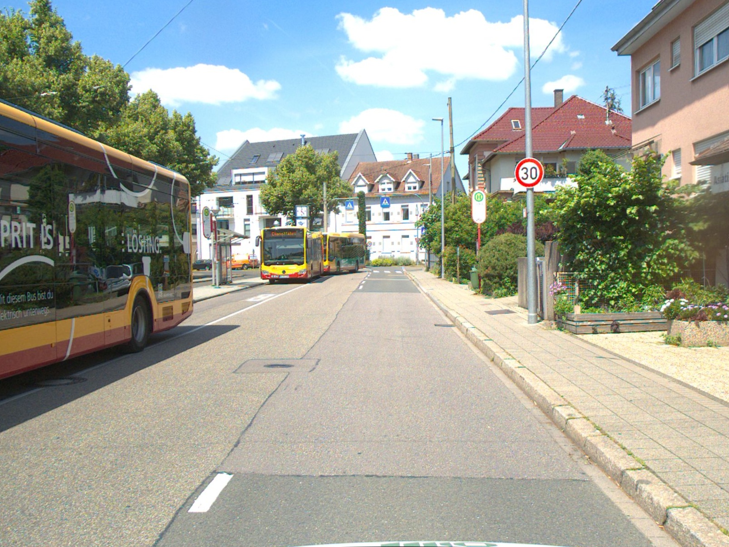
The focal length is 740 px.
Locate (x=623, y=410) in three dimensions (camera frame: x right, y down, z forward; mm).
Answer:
(2505, 1260, 7003)

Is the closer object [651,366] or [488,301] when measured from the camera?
[651,366]

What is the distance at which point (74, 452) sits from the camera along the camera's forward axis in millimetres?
6167

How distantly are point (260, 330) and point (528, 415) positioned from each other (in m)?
9.72

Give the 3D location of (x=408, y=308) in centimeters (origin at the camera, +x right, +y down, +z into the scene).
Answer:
(137, 103, 2271)

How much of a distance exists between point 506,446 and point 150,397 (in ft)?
14.4

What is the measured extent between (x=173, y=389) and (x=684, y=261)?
10.2m

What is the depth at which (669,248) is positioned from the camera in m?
14.1

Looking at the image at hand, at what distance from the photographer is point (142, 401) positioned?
27.4 feet

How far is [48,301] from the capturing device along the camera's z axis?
9324 mm

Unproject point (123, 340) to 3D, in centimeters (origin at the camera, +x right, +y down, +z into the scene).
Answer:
(-374, 99, 1165)

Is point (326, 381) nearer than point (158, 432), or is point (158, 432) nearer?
point (158, 432)

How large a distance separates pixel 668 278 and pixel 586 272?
163cm

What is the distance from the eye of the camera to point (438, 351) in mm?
12666

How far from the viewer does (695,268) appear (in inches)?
554

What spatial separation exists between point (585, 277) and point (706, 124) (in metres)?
6.08

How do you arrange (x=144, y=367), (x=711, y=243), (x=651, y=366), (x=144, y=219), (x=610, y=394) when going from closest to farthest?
(x=610, y=394) < (x=651, y=366) < (x=144, y=367) < (x=711, y=243) < (x=144, y=219)

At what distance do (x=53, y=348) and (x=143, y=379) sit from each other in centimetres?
115

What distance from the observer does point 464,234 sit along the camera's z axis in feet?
136

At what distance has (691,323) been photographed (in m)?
11.0

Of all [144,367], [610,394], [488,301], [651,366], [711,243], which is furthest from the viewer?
[488,301]

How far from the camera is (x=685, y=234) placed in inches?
546

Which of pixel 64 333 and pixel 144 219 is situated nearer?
pixel 64 333
